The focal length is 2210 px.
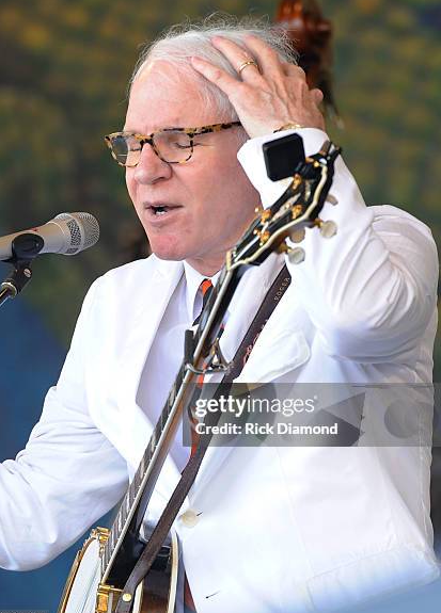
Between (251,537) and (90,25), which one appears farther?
(90,25)

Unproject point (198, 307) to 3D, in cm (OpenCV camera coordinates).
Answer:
(-5, 0, 484)

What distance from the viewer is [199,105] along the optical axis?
4328 millimetres

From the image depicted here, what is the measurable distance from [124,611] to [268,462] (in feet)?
1.28

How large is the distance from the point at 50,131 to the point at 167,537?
578cm

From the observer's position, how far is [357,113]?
945cm

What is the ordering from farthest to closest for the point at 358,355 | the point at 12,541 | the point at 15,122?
the point at 15,122, the point at 12,541, the point at 358,355

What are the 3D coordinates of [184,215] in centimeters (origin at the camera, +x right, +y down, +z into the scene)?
(-7, -18, 437)

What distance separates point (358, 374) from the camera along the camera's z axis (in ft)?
13.4

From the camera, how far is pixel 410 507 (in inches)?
159

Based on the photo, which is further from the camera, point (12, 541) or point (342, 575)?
point (12, 541)

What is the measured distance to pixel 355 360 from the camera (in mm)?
3907

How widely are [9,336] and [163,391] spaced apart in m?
5.09

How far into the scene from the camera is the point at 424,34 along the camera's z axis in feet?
30.7

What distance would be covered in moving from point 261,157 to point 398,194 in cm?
570

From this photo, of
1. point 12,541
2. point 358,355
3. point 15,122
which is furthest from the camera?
point 15,122

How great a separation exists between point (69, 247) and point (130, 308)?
1.96 ft

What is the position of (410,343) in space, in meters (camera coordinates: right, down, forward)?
(0.34, 0.07, 3.90)

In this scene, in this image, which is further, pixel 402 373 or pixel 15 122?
pixel 15 122

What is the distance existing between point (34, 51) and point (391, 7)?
163 cm

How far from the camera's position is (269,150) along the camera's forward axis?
3.26 metres

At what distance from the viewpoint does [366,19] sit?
31.0ft

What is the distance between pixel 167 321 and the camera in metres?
4.86
